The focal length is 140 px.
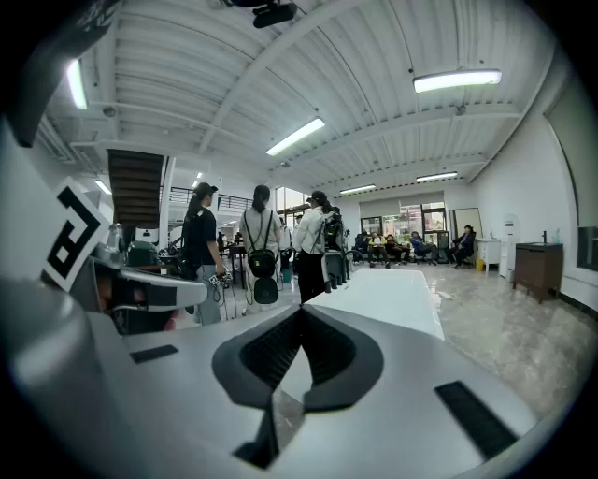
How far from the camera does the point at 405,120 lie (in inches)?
63.75

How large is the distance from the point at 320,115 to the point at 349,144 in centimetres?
82.3

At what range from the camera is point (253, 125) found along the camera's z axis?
2042mm

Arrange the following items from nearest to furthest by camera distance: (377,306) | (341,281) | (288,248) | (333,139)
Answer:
(377,306), (341,281), (333,139), (288,248)

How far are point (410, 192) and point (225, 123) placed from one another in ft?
18.466

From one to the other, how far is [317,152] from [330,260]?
2519mm

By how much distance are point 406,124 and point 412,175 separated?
110.52 inches

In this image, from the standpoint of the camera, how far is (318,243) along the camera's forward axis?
1458 millimetres

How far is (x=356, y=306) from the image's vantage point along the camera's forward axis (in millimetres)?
784

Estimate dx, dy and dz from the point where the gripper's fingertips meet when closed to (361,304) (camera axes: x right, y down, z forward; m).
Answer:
(0.394, 0.389, 0.698)

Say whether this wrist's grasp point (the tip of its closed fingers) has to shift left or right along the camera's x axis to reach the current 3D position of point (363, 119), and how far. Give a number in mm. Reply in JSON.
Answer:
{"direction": "right", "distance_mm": 1085}

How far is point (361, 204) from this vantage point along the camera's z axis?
5.267m

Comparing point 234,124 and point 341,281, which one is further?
point 234,124

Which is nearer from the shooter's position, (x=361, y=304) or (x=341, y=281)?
(x=361, y=304)

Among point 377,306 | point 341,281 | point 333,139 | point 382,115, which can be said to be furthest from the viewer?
point 333,139

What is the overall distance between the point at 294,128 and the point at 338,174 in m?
2.411

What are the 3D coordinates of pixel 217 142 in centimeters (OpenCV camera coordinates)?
(-167.9, -186.9, 233.3)

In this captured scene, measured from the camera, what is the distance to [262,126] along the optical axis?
2.095 metres

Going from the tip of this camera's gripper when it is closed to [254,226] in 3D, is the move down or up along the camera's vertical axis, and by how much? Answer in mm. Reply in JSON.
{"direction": "up", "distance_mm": 136}

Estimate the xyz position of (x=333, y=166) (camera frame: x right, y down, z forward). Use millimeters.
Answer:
(937, -1926, 3743)

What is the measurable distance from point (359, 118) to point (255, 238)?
8.310 feet

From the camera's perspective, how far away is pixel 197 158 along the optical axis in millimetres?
2479

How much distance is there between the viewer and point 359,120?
1.947m

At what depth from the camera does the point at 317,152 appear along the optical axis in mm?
2846

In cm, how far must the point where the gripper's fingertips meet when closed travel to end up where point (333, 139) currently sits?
324.4

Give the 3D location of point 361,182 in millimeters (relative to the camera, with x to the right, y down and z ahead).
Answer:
(1957, -1666, 4190)

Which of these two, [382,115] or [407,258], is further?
[407,258]
